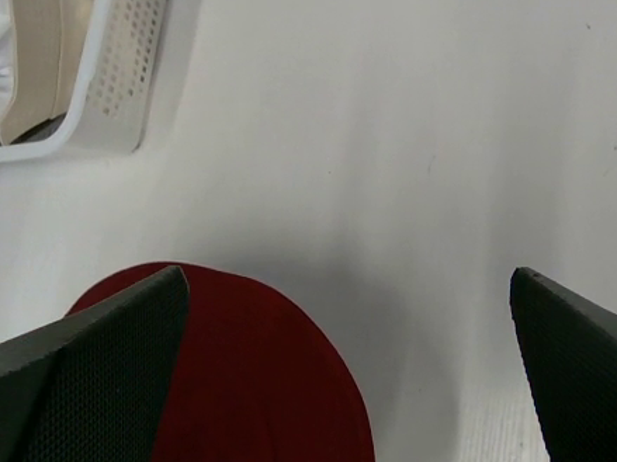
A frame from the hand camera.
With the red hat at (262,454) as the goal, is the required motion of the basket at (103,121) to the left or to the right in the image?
Right.

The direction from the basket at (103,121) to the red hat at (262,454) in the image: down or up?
Down.

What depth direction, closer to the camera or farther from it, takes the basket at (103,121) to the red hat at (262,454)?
Closer.

